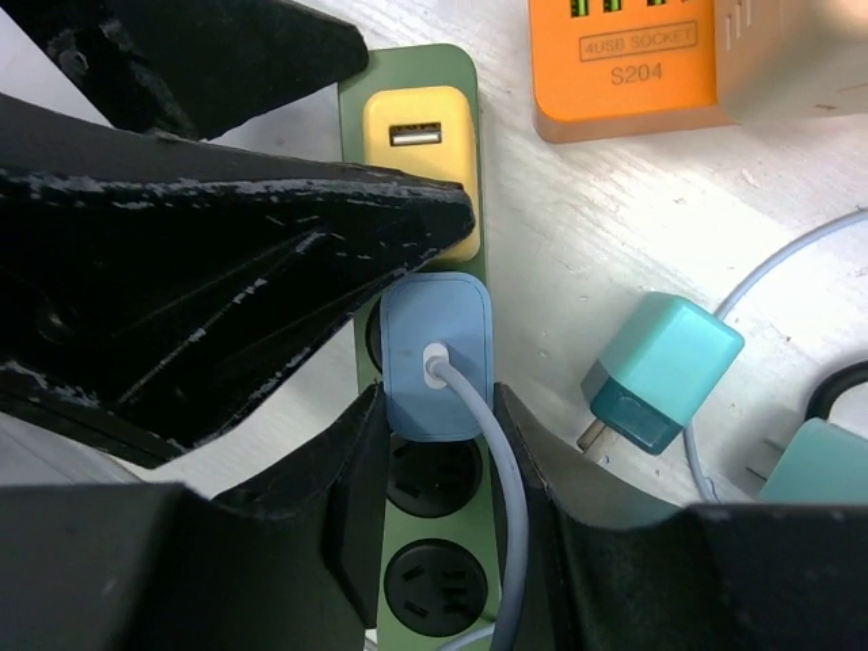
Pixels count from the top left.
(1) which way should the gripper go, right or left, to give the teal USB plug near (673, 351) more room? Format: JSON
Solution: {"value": "left"}
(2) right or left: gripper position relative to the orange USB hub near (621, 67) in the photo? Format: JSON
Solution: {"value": "left"}
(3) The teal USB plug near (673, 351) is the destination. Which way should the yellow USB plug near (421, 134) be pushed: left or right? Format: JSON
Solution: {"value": "right"}
